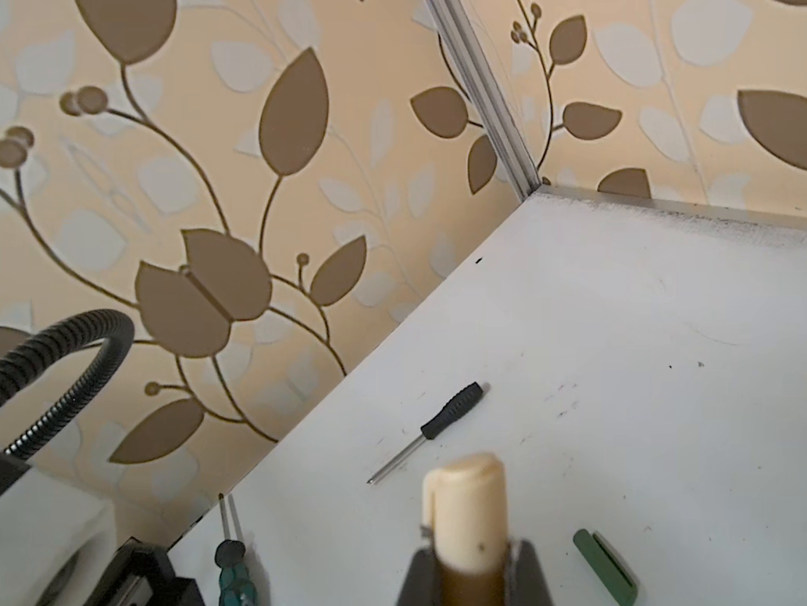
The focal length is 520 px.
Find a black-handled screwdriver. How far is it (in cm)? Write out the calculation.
Location: (469, 396)
Opposite edges: (384, 476), (481, 385)
Apparent size = √((481 - 384)² + (476 - 385)²) = 133 px
Real size ≈ 13.2 cm
Depth = focal length × real size / apparent size = 520 × 13.2 / 133 = 51.6 cm
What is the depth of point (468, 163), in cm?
83.4
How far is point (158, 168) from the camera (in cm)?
60.2
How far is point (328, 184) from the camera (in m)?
0.71
